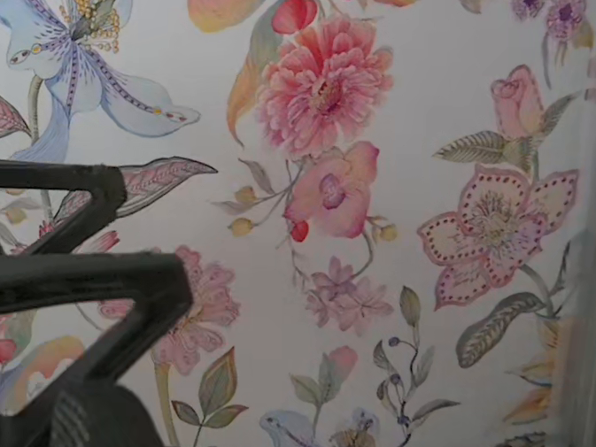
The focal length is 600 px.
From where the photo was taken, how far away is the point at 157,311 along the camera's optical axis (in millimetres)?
153

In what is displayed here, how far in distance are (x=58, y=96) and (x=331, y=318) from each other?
1.215 feet

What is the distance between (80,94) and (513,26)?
1.326ft

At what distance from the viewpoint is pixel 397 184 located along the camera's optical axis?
672 mm

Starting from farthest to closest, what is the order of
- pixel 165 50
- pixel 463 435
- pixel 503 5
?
pixel 463 435
pixel 503 5
pixel 165 50

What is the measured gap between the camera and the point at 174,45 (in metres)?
0.53

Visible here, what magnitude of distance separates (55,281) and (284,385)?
599 millimetres

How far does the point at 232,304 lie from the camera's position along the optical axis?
65.0cm

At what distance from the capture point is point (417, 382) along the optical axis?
777mm

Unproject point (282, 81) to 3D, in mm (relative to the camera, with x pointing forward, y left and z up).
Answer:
(584, 17, 124)

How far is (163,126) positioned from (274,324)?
0.797 ft

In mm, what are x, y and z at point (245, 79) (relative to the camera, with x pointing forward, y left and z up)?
(568, 48, 125)

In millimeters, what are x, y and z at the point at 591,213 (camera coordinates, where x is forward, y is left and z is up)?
(768, -275, 13)

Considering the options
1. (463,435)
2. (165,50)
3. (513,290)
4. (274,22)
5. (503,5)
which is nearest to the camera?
(165,50)

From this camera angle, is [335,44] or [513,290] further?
[513,290]

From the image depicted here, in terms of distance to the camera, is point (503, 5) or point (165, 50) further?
point (503, 5)

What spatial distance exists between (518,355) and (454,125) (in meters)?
0.28

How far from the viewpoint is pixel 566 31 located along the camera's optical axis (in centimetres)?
67.9

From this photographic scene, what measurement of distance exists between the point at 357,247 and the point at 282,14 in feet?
0.79

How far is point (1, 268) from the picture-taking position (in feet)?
0.43

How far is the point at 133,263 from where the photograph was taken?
5.62 inches

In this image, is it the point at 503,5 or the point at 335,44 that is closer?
the point at 335,44

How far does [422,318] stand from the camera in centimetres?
74.6
